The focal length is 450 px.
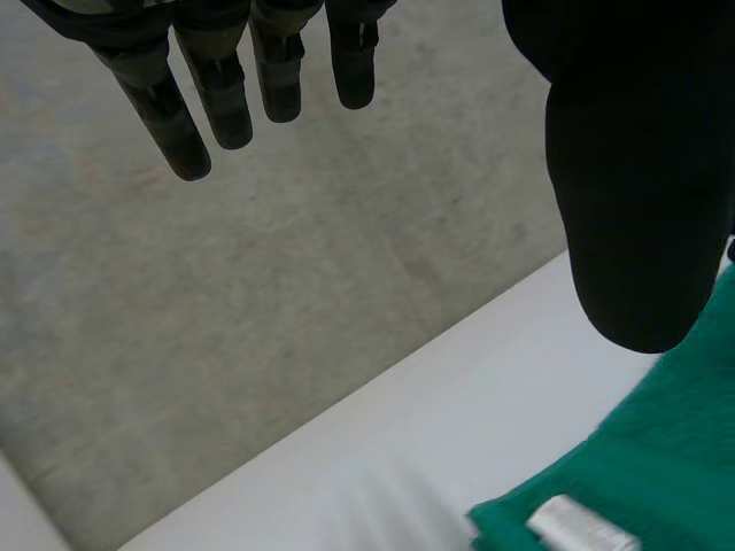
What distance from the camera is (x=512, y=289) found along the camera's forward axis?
725mm

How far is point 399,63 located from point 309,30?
142 millimetres

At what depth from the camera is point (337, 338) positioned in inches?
26.36

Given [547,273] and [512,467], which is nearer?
[512,467]

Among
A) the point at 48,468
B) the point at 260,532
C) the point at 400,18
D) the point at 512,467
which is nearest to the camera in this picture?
the point at 512,467

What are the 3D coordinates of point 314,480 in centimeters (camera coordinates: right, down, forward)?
(-5.7, 21.0, 46.8)

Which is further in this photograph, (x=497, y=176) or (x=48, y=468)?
(x=497, y=176)

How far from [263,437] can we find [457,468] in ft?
1.214

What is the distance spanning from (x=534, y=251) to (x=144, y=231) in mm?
598

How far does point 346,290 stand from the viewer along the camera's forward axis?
26.49 inches

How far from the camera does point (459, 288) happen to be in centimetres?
71.8

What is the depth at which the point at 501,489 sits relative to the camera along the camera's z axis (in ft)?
1.015

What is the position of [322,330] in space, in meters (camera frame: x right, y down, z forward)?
(-0.068, 0.074, 0.664)

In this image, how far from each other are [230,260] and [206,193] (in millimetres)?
98

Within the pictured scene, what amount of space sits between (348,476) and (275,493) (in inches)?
4.14

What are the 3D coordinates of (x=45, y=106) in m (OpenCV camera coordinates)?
(-0.417, -0.224, 0.577)

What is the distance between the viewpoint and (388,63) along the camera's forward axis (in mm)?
689

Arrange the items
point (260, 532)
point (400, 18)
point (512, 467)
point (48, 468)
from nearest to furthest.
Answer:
point (512, 467)
point (260, 532)
point (48, 468)
point (400, 18)

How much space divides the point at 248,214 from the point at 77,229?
0.719 feet

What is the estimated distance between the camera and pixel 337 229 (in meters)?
0.670

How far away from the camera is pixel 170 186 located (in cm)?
61.3

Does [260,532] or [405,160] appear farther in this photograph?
[405,160]

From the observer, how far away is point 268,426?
0.645m
